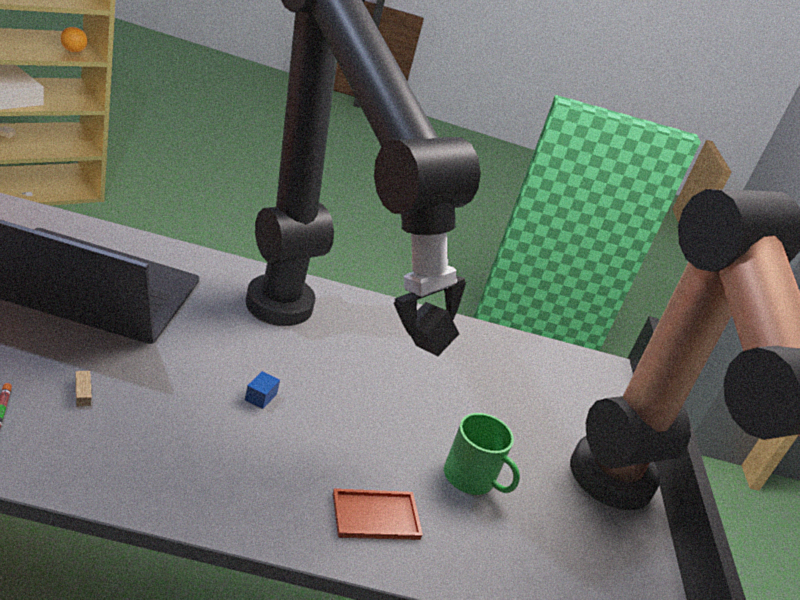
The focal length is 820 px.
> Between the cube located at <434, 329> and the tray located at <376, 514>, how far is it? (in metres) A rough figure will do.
0.3 m.
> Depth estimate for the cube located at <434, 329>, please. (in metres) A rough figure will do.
1.1 m.
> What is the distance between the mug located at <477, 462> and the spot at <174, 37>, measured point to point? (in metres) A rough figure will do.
4.0 m.
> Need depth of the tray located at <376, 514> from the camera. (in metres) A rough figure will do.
1.1 m.
